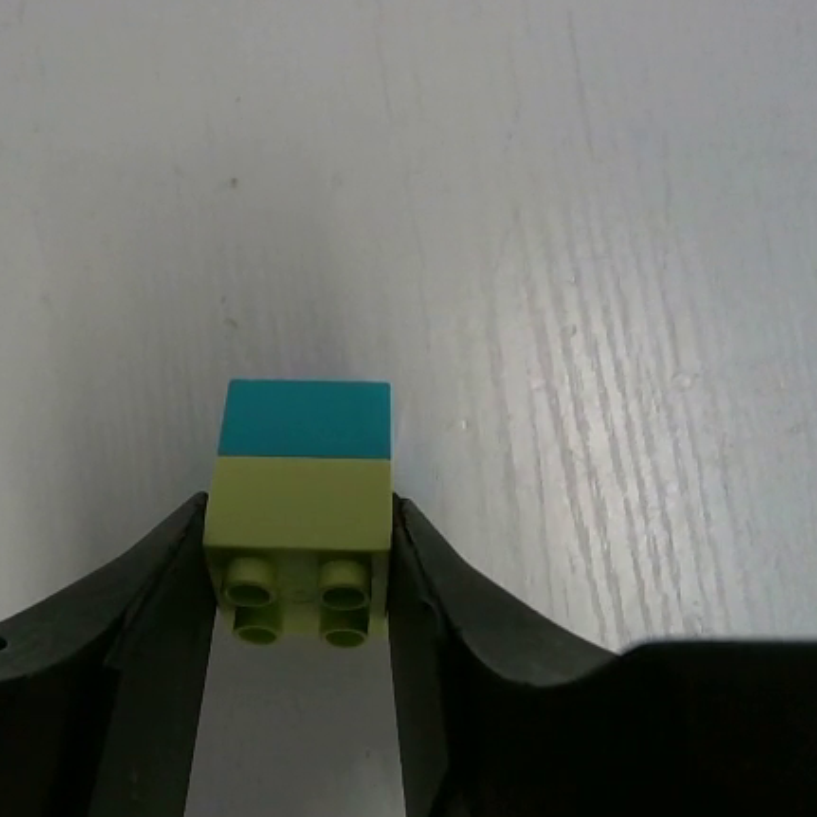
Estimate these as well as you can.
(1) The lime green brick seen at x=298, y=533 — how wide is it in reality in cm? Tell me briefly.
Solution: Approximately 3.0 cm.
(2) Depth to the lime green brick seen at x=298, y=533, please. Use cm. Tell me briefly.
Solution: Somewhere near 12.1 cm.
